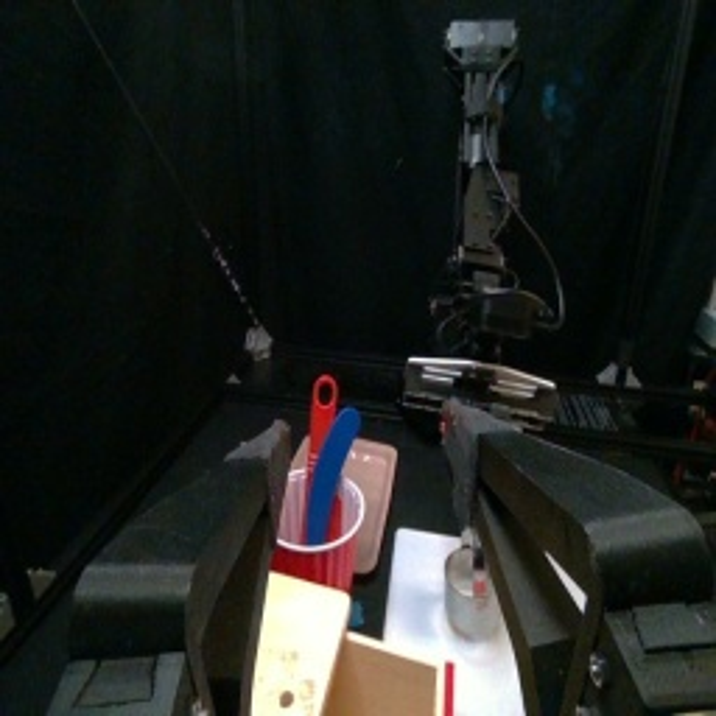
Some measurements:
Q1. Tell me how far into the scene the surface at (409,423) sits, measured from the camera.
a) 1.371 m
b) 0.468 m
c) 0.801 m
A1. c

Q2. Please compare the surface at (524,594) and the surface at (630,543) and say which is nearer to the camera.
a) the surface at (524,594)
b) the surface at (630,543)
A2. b

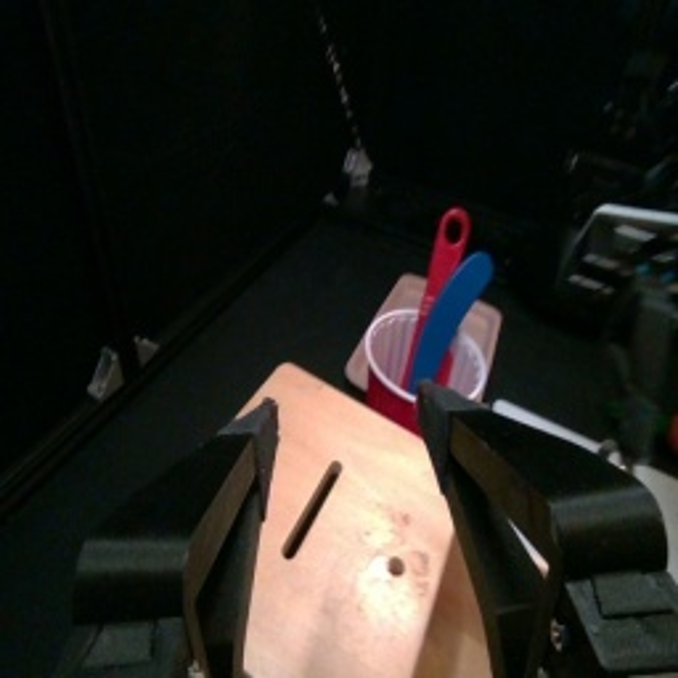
Q3. Tell me how far into the scene the surface at (599,422) sits, measured from the camera.
a) 0.493 m
b) 1.049 m
c) 2.232 m
A3. a

Q4. Please compare the surface at (507,597) and the surface at (107,560) and say which is nearer to the camera.
a) the surface at (507,597)
b) the surface at (107,560)
A4. b

